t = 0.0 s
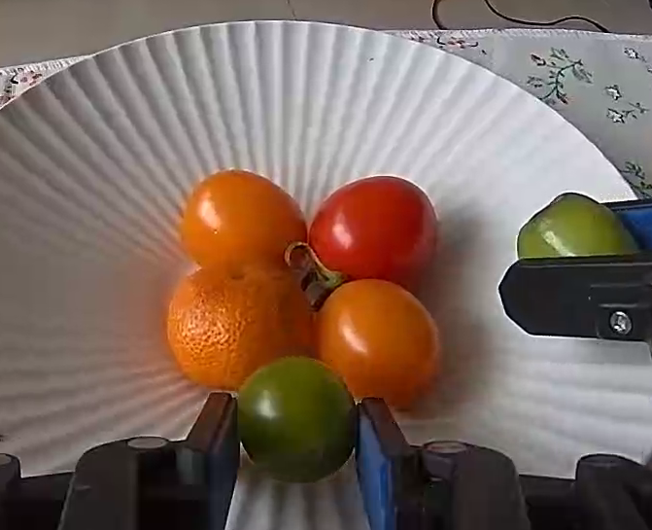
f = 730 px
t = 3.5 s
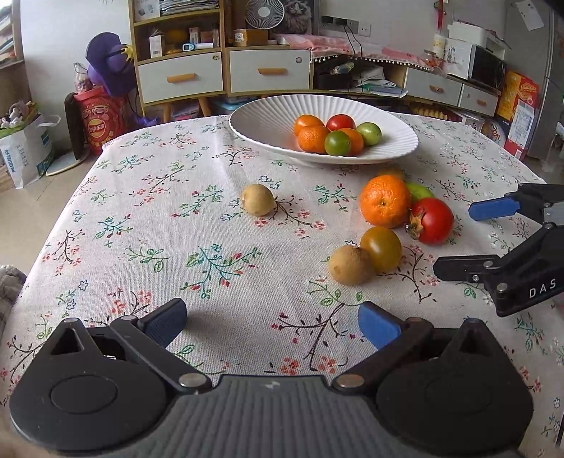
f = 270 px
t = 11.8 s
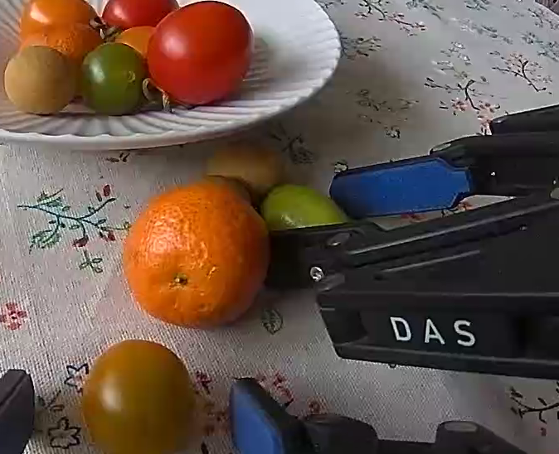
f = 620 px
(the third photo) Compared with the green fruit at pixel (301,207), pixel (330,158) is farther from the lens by 5.9cm.
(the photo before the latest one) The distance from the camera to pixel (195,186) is 24.4cm.
